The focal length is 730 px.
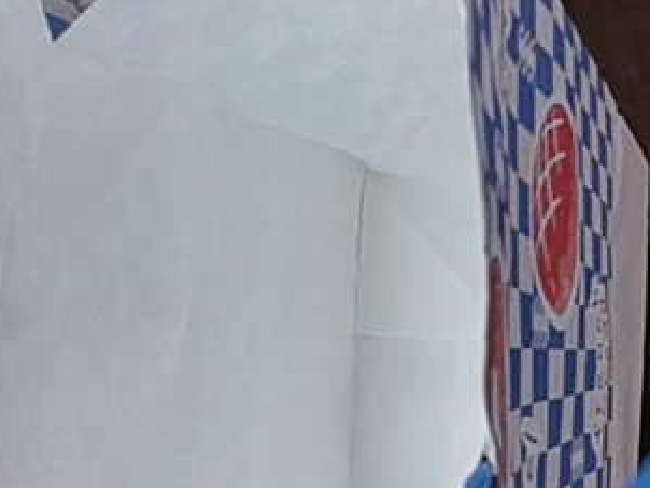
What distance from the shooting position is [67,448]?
0.649 feet

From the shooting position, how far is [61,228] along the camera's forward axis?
19.4 cm

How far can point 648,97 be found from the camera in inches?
15.73

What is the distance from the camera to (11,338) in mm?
186

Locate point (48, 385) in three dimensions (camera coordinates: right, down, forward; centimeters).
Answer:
(-7.9, 3.9, 19.4)

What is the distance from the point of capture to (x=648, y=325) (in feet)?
1.206

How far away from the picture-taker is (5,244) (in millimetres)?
182

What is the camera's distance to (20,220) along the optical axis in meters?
0.185

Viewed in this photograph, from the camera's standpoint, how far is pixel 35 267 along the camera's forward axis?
190 mm

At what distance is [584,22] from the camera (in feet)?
1.379

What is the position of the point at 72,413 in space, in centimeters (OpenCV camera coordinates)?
(-7.4, 4.8, 19.9)

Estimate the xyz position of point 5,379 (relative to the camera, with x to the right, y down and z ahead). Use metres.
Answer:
(-0.088, 0.035, 0.184)
